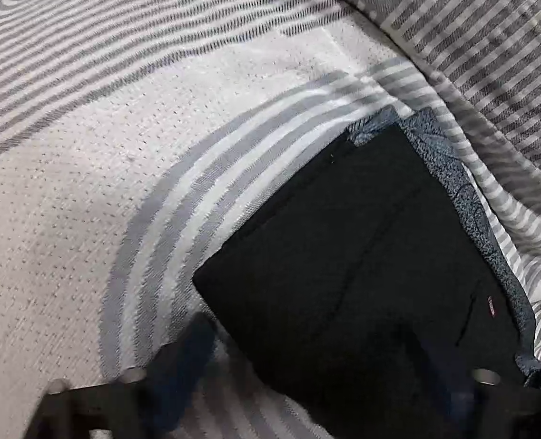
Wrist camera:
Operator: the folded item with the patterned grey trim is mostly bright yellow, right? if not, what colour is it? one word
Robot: Black
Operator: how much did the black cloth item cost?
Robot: Can't tell its price from a photo.
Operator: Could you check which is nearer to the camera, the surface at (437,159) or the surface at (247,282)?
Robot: surface at (247,282)
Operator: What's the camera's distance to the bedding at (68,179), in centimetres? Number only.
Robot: 10.8
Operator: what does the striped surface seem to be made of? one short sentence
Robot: It looks like woven fabric.
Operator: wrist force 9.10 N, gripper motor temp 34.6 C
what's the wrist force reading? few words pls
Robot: 9.10 N
